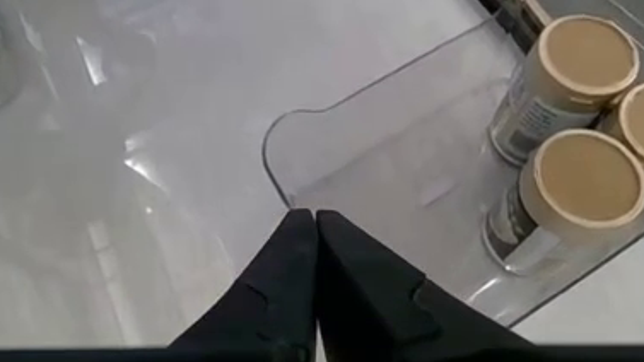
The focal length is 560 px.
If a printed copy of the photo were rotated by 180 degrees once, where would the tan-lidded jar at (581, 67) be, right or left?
Left.
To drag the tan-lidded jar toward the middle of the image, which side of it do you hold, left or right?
Left.
